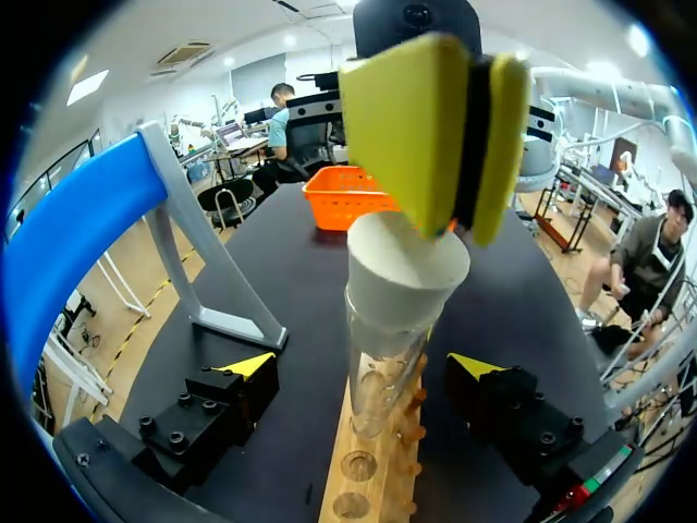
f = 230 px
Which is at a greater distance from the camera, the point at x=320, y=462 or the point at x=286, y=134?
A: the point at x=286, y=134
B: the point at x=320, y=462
A
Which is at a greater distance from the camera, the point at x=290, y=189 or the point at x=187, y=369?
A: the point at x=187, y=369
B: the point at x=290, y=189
B
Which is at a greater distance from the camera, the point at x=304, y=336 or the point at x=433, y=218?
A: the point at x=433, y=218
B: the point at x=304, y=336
B
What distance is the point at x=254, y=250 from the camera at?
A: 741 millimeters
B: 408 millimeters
B
